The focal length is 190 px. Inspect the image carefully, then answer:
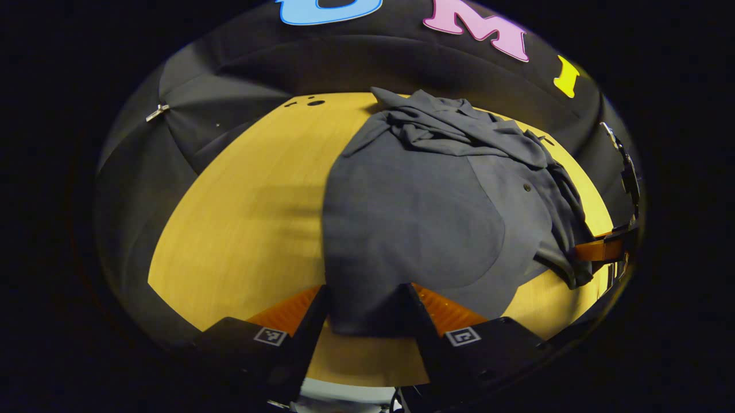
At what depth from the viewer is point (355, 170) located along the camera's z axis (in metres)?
0.222

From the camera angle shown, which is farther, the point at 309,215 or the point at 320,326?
the point at 309,215

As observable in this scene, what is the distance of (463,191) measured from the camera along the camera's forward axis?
0.639 ft

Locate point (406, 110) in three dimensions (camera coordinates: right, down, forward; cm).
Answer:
(6.4, -18.4, 25.4)

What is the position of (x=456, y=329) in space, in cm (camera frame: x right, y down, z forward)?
(4.6, 6.9, 6.6)

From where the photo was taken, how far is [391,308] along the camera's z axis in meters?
0.123

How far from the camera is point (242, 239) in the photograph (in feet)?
0.539

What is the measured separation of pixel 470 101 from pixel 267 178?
62.8 cm

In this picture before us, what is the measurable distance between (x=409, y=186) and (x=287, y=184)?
147mm

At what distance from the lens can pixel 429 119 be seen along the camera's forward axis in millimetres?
244

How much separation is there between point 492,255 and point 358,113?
1.268ft

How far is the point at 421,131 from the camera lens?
245 mm

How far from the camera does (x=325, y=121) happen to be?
1.093 ft

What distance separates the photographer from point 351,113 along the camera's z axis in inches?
14.03

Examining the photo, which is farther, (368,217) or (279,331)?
(368,217)

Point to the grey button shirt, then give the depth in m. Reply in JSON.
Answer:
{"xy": [425, 212], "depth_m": 0.178}

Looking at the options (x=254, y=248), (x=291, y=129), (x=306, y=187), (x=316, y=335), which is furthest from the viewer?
(x=291, y=129)

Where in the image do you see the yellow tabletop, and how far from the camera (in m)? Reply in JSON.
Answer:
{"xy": [241, 229], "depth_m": 0.172}

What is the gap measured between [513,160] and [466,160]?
0.104m
